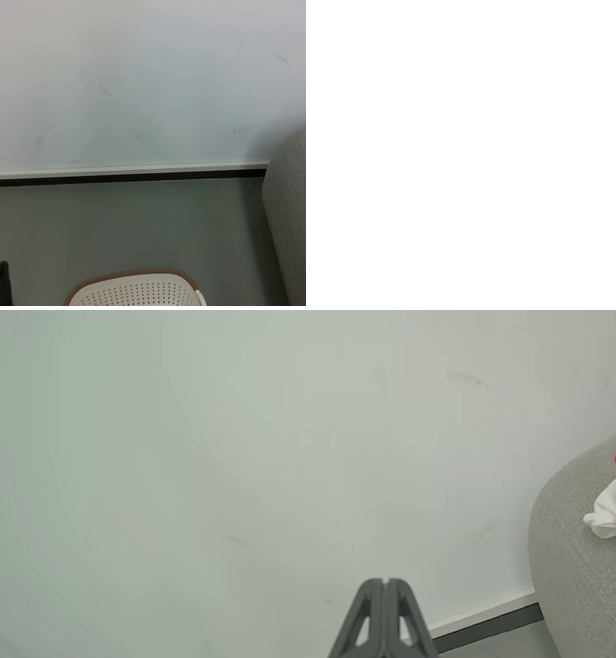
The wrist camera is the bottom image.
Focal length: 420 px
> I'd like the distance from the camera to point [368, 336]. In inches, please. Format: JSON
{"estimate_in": 21.6}
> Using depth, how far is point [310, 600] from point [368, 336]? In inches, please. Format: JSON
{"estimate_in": 17.1}
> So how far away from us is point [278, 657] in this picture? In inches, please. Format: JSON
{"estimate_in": 31.5}
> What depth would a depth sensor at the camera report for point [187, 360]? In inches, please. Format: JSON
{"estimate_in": 24.1}
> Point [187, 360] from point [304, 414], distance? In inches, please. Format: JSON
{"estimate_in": 6.3}
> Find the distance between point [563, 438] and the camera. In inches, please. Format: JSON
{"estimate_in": 21.1}
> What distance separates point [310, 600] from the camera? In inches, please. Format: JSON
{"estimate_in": 28.7}
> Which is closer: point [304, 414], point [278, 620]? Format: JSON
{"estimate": "point [304, 414]"}
